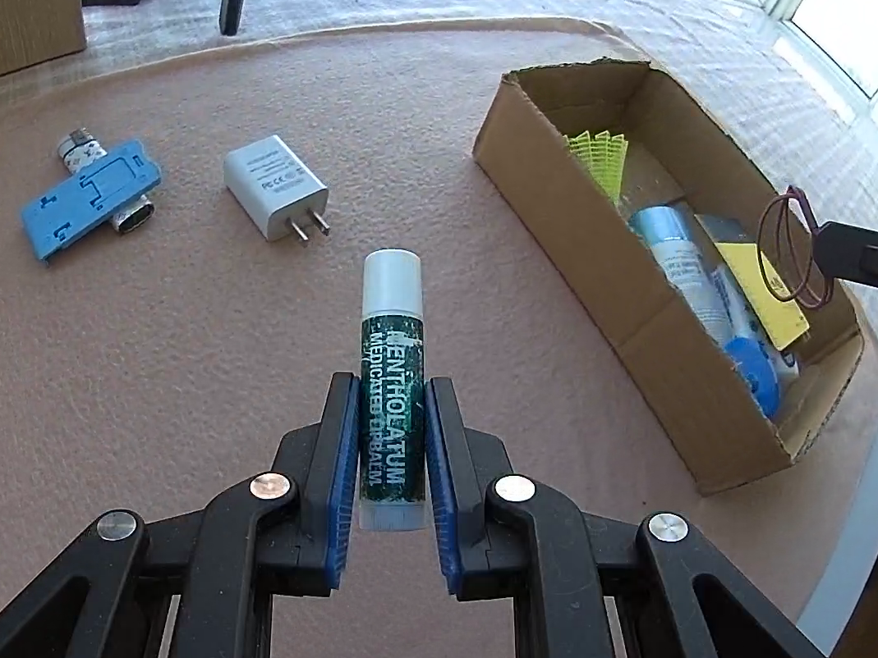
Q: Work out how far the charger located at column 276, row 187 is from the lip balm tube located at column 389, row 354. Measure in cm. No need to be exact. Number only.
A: 14
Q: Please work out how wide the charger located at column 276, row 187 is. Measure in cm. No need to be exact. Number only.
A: 4
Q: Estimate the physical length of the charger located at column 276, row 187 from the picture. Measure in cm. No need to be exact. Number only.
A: 5
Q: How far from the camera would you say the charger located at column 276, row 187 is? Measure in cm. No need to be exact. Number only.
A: 24
